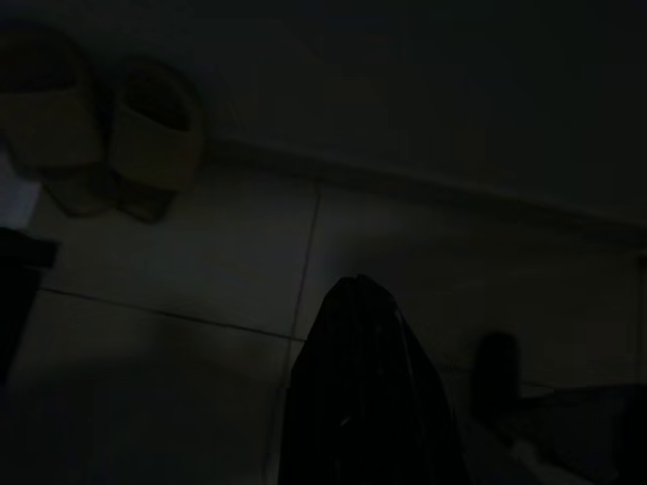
What's the camera's distance to pixel column 168, row 84?
Roughly 505 mm
What's the camera's distance to pixel column 117, row 172?
Roughly 609 mm
What's the camera's distance to pixel column 292, row 325?
Roughly 682 mm
What's the camera's distance to pixel column 23, row 182?
Roughly 640 mm
What's the camera's distance to pixel column 265, row 302?
Roughly 691 mm
What's the camera's distance to pixel column 277, row 310?
Roughly 691 mm
Pixel column 137, row 218 is how far from the camera?
Roughly 685 mm
